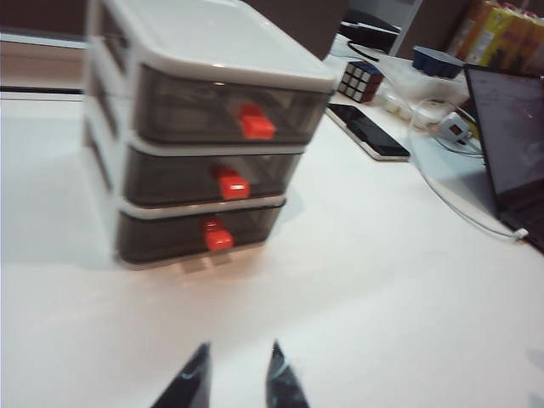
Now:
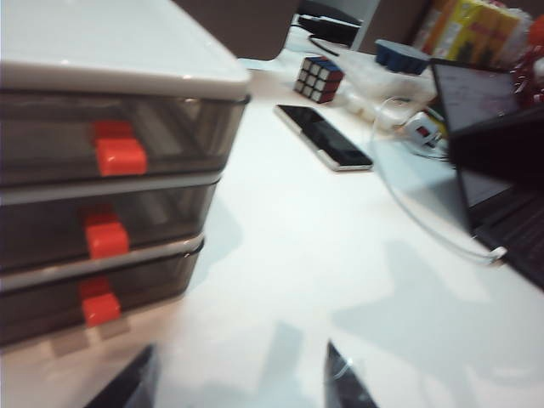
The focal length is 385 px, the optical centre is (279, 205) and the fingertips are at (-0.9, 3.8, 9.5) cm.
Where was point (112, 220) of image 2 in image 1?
[235, 175]
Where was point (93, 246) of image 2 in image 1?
[227, 190]
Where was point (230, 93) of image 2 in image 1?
[321, 87]
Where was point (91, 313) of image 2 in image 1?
[217, 240]
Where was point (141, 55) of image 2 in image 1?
[262, 60]
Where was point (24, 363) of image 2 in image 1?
[164, 275]
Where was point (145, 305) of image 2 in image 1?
[239, 246]
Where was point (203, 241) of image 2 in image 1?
[285, 200]
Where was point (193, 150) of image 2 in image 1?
[286, 128]
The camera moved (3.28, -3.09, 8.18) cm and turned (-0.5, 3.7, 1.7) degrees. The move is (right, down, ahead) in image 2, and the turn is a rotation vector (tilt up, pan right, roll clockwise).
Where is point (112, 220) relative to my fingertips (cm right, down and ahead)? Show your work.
Match in image 1: (235, 175)
Lens distortion: small
Without the rotation = (235, 175) rotated by (0.5, -3.7, -1.7) degrees = (209, 173)
Shift in x = 209 - 112 = 97 px
Pixels from centre = 209 - 279 = -70 px
Depth = (focal length * move right - pixels from centre * move ahead) / shift = (385 * 3.28 - (-70) * 8.18) / 97 = (1262.8 - (-572.6)) / 97 = 1835.4 / 97 = 18.9 cm
Right of the camera = (x - centre x) * depth / focal length = (112 - 279) * 18.9 / 385 = -8.2 cm
Down from the camera = (y - centre y) * depth / focal length = (220 - 205) * 18.9 / 385 = 0.7 cm
Offset = (right, down, depth) - fingertips = (-8.2, 0.7, 18.9) - (-0.9, 3.8, 9.5) = (-7.3, -3.1, 9.4) cm
Between the fingers? no
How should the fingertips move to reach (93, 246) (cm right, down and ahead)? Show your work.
Match in image 1: (227, 190)
Lens distortion: small
Without the rotation = (227, 190) rotated by (0.5, -3.7, -1.7) degrees = (201, 188)
Shift in x = 201 - 93 = 108 px
Pixels from centre = 201 - 279 = -78 px
Depth = (focal length * move right - pixels from centre * move ahead) / shift = (385 * 3.28 - (-78) * 8.18) / 108 = (1262.8 - (-638.04)) / 108 = 1900.84 / 108 = 17.6 cm
Right of the camera = (x - centre x) * depth / focal length = (93 - 279) * 17.6 / 385 = -8.5 cm
Down from the camera = (y - centre y) * depth / focal length = (246 - 205) * 17.6 / 385 = 1.9 cm
Offset = (right, down, depth) - fingertips = (-8.5, 1.9, 17.6) - (-0.9, 3.8, 9.5) = (-7.6, -1.9, 8.1) cm
Between the fingers? no
